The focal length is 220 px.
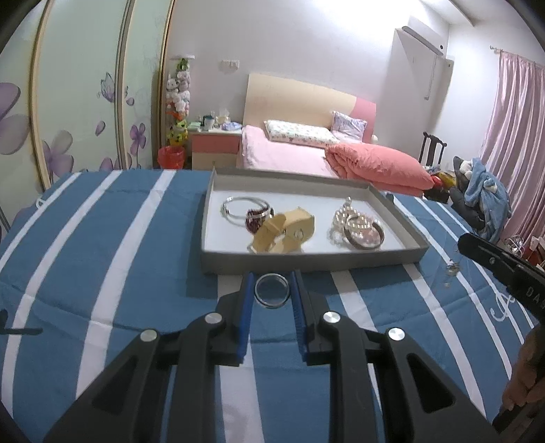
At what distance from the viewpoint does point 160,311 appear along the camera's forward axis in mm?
168

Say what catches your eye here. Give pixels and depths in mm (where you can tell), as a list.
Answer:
- striped bench [98, 249]: 205 mm
- dark bracelet [254, 220]
- tray [406, 254]: 261 mm
- yellow strap [283, 229]
- ring [271, 290]

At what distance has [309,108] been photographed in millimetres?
1976

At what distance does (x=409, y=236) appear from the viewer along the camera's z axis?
1.026 ft

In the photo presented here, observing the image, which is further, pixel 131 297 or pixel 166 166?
pixel 166 166

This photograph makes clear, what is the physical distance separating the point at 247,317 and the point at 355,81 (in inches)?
102.04

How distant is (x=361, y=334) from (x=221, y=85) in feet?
7.380

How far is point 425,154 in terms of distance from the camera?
2.157 meters

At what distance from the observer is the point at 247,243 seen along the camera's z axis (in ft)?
0.870

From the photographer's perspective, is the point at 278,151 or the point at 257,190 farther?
the point at 278,151

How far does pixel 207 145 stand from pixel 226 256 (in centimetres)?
182.9

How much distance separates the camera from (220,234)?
270 mm

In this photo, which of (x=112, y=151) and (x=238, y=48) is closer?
(x=112, y=151)

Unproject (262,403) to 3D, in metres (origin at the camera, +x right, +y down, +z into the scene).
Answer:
(-0.007, 0.138, 0.120)

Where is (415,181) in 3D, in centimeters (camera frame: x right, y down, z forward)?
(95.8, -27.3, 119.9)

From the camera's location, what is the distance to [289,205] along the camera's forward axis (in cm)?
35.6

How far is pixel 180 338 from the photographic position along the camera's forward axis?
6.7 cm

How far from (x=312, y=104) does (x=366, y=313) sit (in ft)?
7.257
